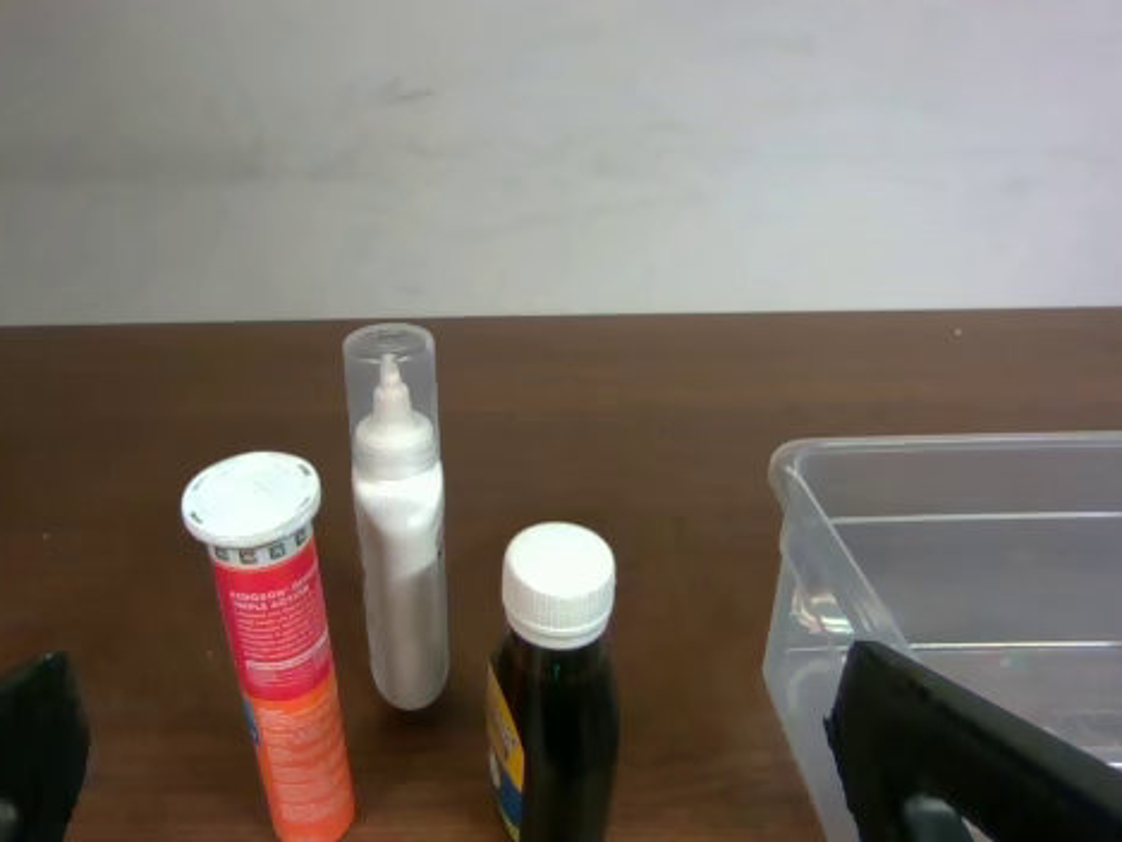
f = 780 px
is the white cap near (556, 570) too wide for a gripper opening of 5.3 cm? Return a boolean. -> False
Hey, can you tell me if the white bottle is narrower than 7 cm? Return a boolean. -> True
The white cap near (556, 570) needs to end up where the white bottle near (398, 467) is; how far left/right, up/down and forward/back should it go by the camera's axes? Report lengths in centimeters. No need to be exact. -> Left 5 cm; up 2 cm; forward 5 cm
